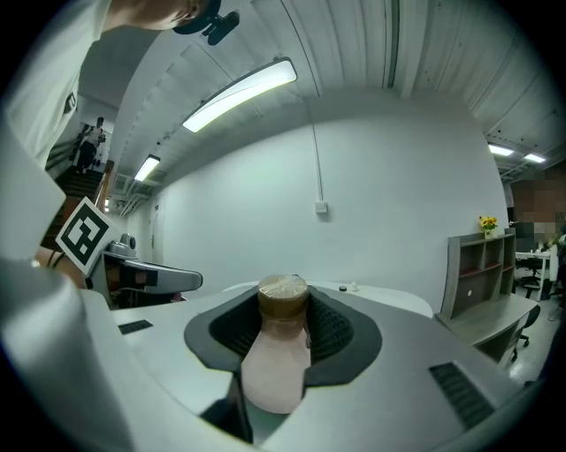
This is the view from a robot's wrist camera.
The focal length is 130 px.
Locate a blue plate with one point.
This photo doesn't show any blue plate.
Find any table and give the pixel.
<389, 297>
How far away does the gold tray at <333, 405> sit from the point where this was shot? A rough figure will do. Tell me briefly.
I don't see any gold tray in this image.
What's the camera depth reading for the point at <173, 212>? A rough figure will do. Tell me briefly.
In camera coordinates, the point at <173, 212> has a depth of 2130 millimeters.
